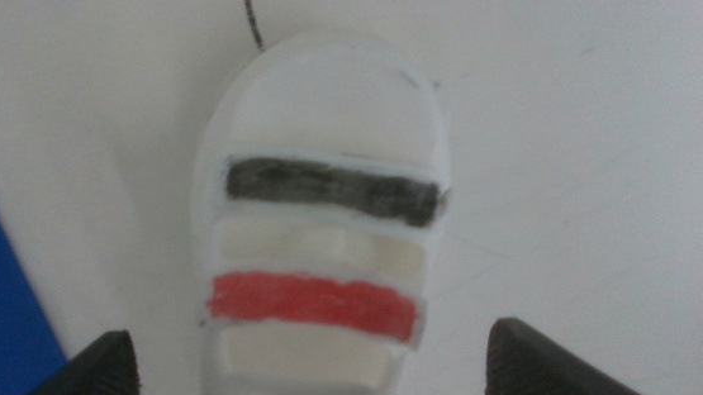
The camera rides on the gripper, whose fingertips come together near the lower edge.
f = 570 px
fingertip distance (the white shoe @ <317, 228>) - 3.5 centimeters
